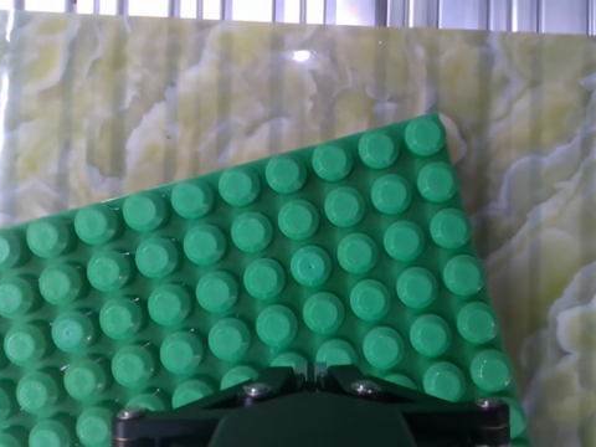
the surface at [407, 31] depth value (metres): 0.43
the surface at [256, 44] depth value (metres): 0.43
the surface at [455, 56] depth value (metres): 0.42
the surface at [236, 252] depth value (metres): 0.37
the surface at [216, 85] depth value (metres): 0.43
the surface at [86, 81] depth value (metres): 0.43
